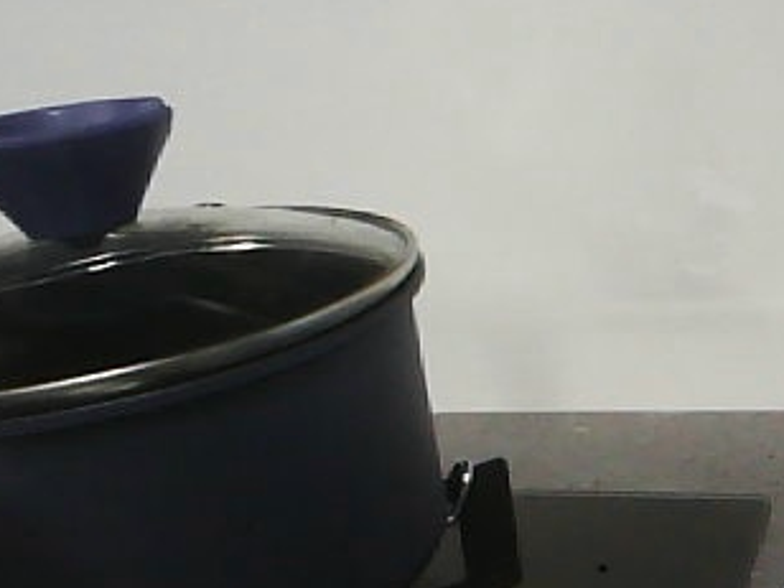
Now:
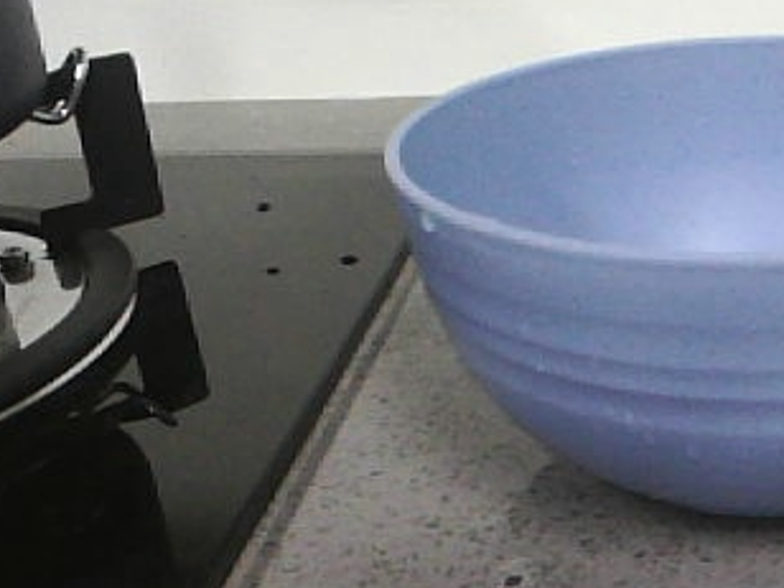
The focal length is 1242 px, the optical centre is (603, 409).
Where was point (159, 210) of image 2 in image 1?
[517, 580]
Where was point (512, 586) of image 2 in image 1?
out of view
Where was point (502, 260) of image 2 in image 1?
out of view
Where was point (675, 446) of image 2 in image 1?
out of view
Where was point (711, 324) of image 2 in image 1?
out of view
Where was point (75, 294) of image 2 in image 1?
out of view
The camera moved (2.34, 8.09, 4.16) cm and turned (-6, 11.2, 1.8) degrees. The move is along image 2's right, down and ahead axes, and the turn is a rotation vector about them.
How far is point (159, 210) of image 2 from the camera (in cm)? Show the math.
In image 1: (517, 580)
Lens distortion: small
Without the rotation = (517, 580) rotated by (6, -11.2, -1.8) degrees = (272, 459)
Parallax in y = 459 - 210 = 249 px
Pixels from centre = 459 - 409 = 50 px
Depth = (focal length · move down - pixels from centre · move ahead) / parallax = (1242 · 8.09 - 50 · 4.16) / 249 = (10047.78 - 208) / 249 = 9839.78 / 249 = 39.5 cm
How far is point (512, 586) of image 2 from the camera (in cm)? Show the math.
In image 1: out of view, so can't triangulate
Estimated depth ≈ 24.3 cm
